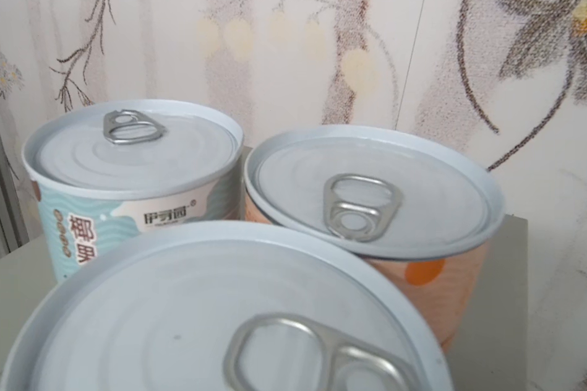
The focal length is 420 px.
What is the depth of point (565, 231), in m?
0.317
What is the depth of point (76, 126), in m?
0.163
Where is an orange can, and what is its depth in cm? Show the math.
Position in the image: (381, 192)
Edges: (276, 136), (480, 269)
Apparent size = √((480 − 276)² + (269 − 136)²) = 244 px
True size ≈ 7.5 cm
Distance from the camera = focal length × true size / apparent size = 420 × 7.5 / 244 = 12.9 cm
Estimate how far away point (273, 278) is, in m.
0.091
